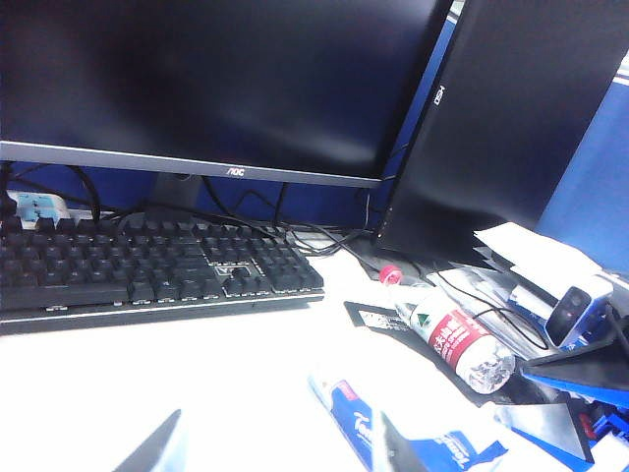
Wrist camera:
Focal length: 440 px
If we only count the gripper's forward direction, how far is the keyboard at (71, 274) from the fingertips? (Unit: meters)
0.277
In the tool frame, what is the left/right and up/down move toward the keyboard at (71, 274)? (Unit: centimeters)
22.4 to the left, 15.0 down
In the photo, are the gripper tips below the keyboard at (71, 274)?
yes
